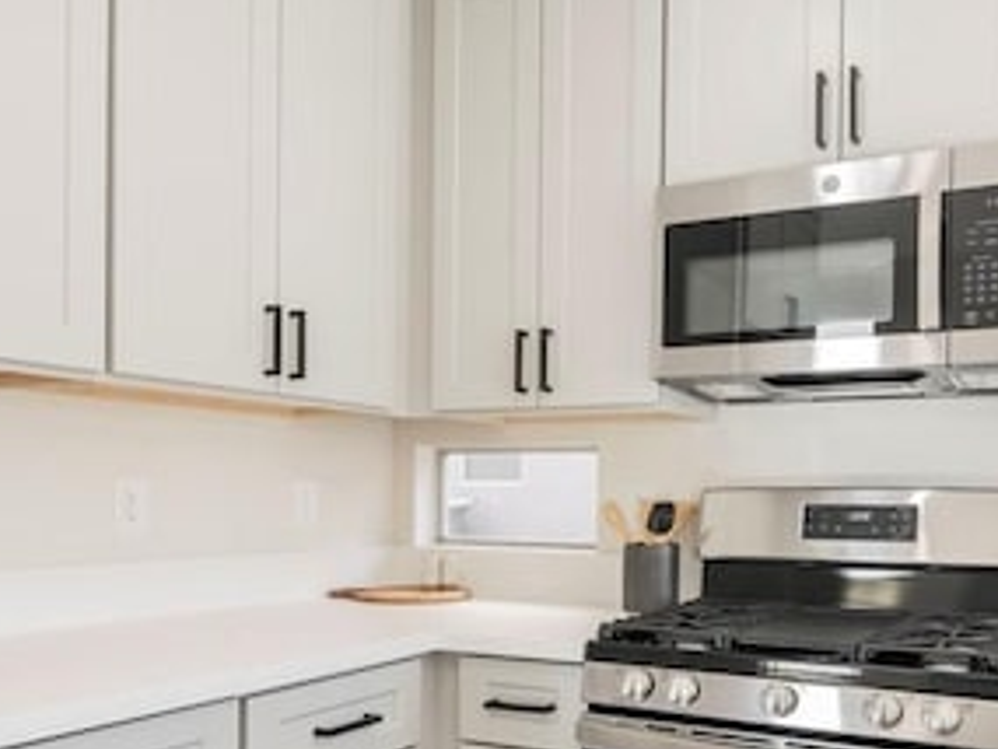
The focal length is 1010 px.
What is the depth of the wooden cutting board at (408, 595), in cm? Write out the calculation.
Endpoints: (328, 595), (469, 593)
Real size ≈ 35.6 cm
Size in the image = sqrt((469 - 328)^2 + (595 - 593)^2) = 141 px
Depth = focal length * real size / size in the image = 1010 * 35.6 / 141 = 255.0 cm
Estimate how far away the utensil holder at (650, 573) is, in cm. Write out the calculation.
Endpoints: (650, 541), (650, 611)
Real size ≈ 15.8 cm
Size in the image = 611 - 541 = 70 px
Depth = focal length * real size / size in the image = 1010 * 15.8 / 70 = 228.0 cm
